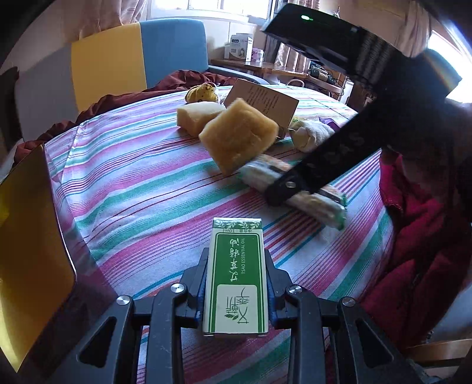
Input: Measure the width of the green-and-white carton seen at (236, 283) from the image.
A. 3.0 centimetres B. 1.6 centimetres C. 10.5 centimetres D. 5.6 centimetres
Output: A. 3.0 centimetres
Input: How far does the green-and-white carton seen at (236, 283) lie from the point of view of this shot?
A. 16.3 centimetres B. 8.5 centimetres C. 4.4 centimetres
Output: B. 8.5 centimetres
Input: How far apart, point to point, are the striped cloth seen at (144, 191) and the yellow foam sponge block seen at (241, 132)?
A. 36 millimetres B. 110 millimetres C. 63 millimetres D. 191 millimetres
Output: B. 110 millimetres
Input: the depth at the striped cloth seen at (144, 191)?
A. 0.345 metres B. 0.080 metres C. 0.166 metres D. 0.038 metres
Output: C. 0.166 metres
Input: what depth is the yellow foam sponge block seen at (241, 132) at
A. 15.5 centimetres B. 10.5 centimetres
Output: A. 15.5 centimetres
